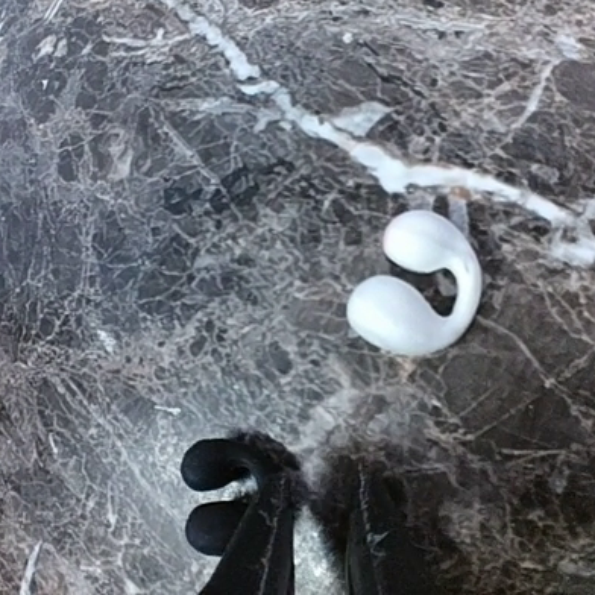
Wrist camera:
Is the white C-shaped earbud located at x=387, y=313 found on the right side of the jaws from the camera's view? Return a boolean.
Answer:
True
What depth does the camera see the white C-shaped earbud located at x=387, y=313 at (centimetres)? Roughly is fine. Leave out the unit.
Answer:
9
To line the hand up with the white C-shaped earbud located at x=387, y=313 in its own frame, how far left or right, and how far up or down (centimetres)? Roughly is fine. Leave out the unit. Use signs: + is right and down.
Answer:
[1, -3]
